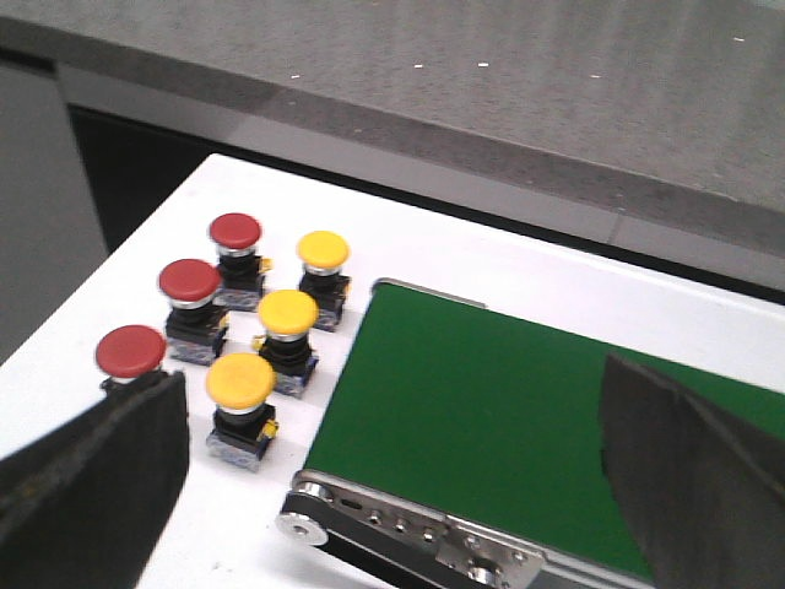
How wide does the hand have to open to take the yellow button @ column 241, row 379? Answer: I'd estimate 0.038 m.
